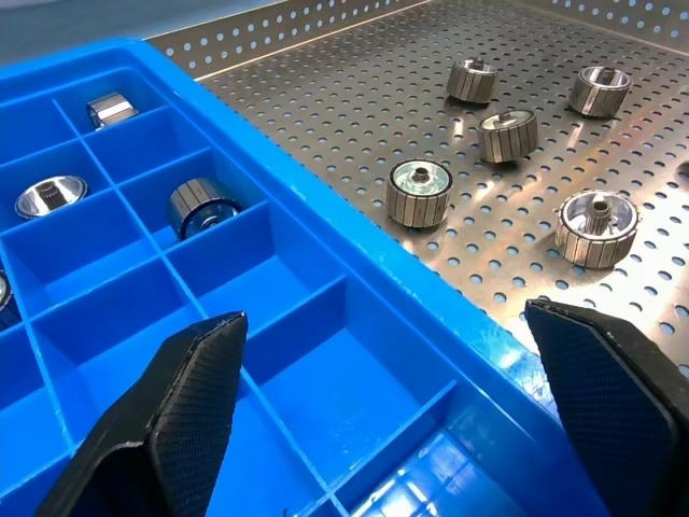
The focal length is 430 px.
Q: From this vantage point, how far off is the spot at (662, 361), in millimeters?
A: 69 mm
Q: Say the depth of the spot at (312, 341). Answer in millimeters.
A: 168 mm
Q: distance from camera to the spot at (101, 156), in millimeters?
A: 219 mm
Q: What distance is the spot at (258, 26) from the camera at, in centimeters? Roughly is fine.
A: 38 cm
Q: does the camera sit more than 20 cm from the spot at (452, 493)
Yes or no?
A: No
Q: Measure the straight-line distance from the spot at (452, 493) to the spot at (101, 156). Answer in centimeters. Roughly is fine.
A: 22 cm
